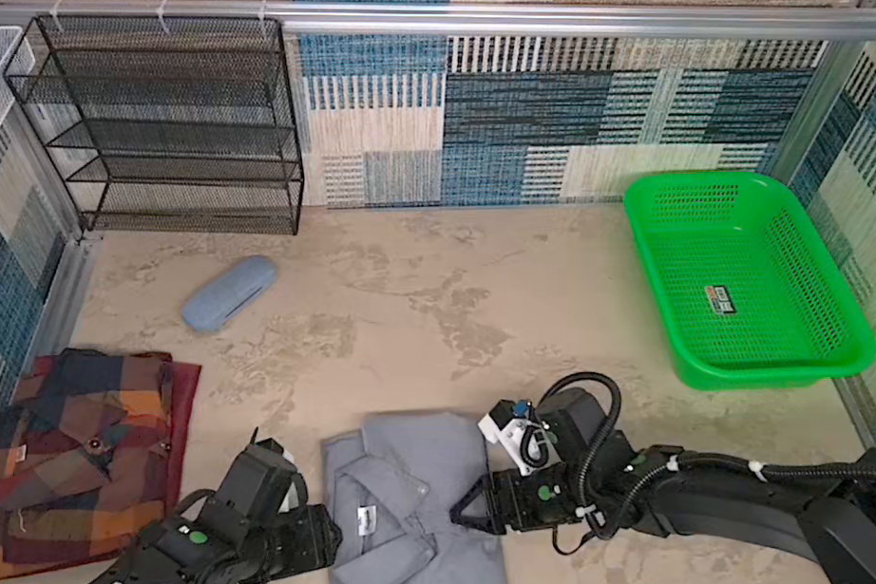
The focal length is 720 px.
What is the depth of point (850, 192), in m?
1.047
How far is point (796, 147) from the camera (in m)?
1.165
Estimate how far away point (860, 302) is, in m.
1.035
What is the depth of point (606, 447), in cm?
72.9
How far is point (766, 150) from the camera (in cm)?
119.5
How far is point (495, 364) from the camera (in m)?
1.043
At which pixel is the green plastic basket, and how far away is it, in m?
(744, 292), 1.118 m
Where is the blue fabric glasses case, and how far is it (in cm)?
(247, 279), 111.3 cm
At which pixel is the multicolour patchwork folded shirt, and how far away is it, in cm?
(27, 435), 91.9 cm
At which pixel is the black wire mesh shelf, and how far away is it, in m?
(151, 123), 1.131 m
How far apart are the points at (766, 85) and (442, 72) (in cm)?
49.8
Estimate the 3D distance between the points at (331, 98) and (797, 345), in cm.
78.3
